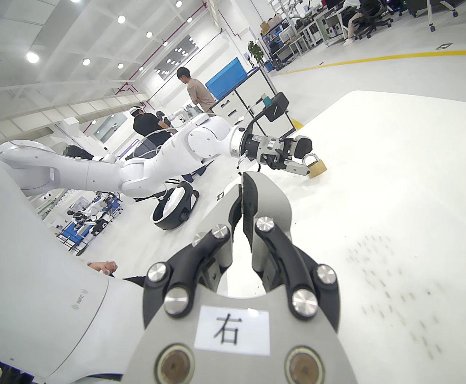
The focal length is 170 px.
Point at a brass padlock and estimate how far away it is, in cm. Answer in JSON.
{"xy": [318, 167], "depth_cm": 40.8}
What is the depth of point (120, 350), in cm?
29.4
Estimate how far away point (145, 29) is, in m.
4.45
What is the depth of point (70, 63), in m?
3.59
